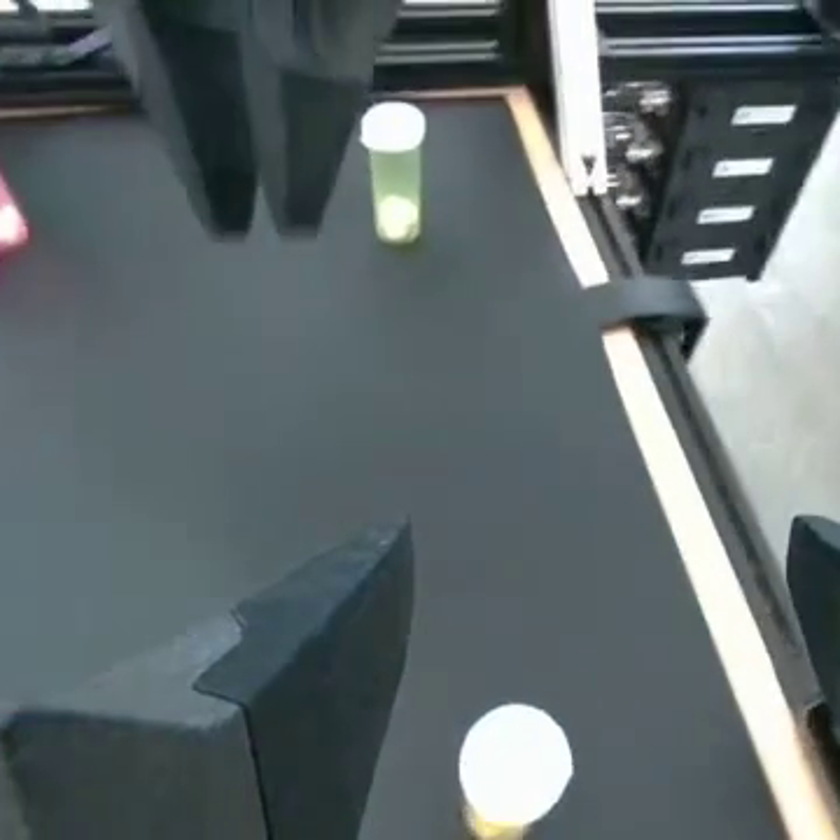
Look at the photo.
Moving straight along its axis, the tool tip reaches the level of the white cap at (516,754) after 55 mm.
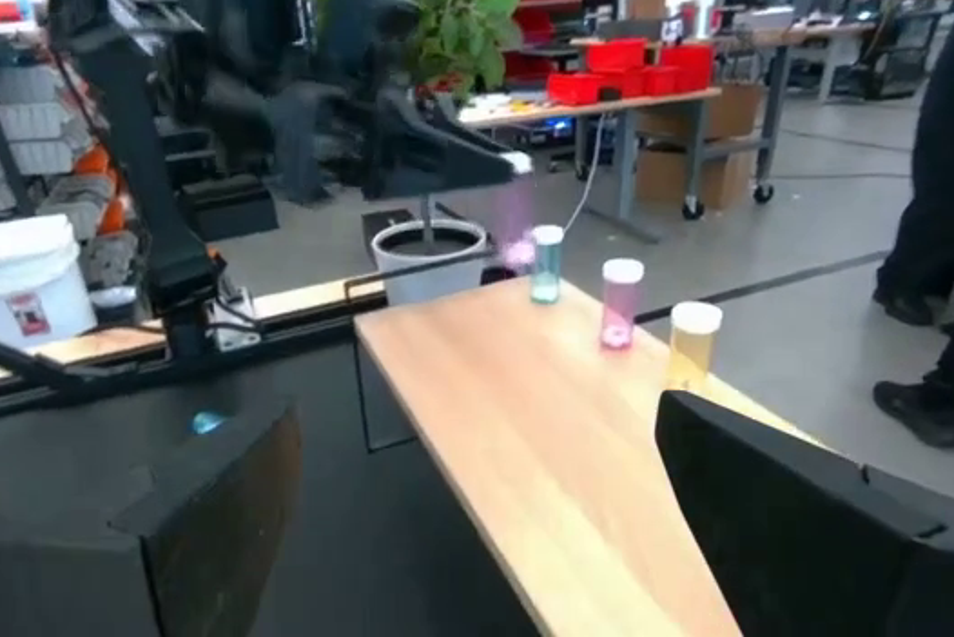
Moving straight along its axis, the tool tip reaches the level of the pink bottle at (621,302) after 296 mm.
